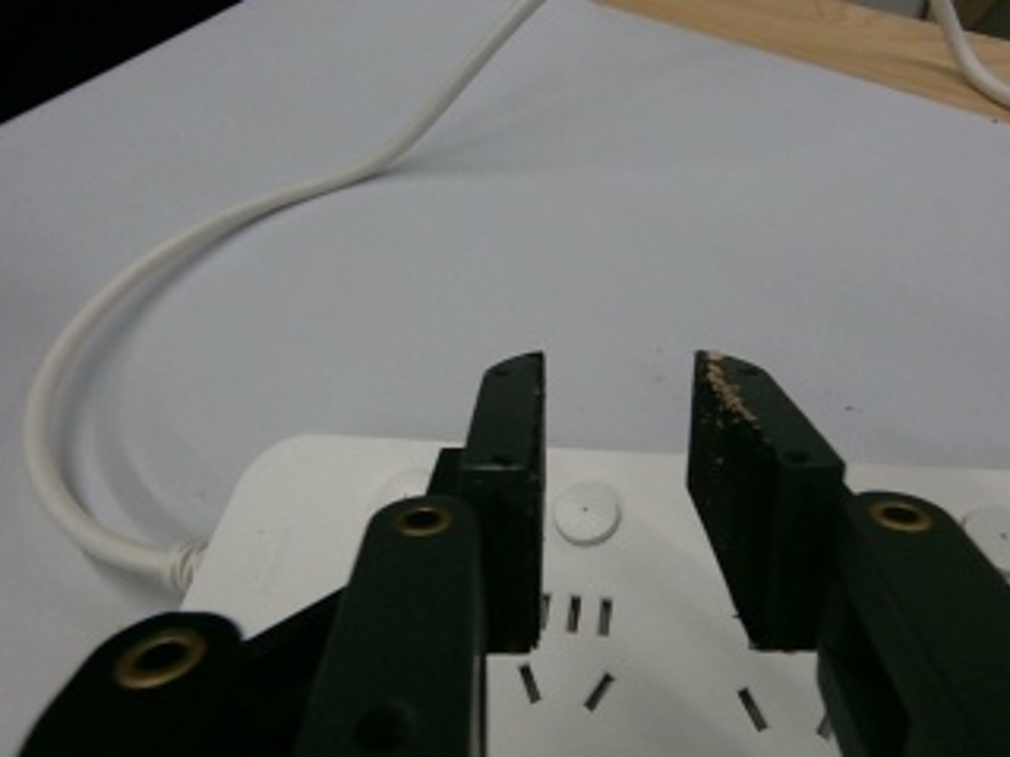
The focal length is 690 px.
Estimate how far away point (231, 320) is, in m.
0.252
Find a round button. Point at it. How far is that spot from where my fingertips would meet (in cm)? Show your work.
Where the fingertips would meet: at (624, 418), depth ~ 11.2 cm
Round button: at (588, 515), depth ~ 15.0 cm
Forward = object depth - fingertip depth = 15.0 - 11.2 = 3.8 cm
Right of the fingertips ~ -0.5 cm
Down from the fingertips ~ 2.4 cm
Straight-line distance = sqrt(forward**2 + right**2 + down**2) = sqrt(3.8**2 + (-0.5)**2 + 2.4**2) = 4.5 cm
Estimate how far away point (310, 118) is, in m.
0.336
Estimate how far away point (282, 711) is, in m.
0.064
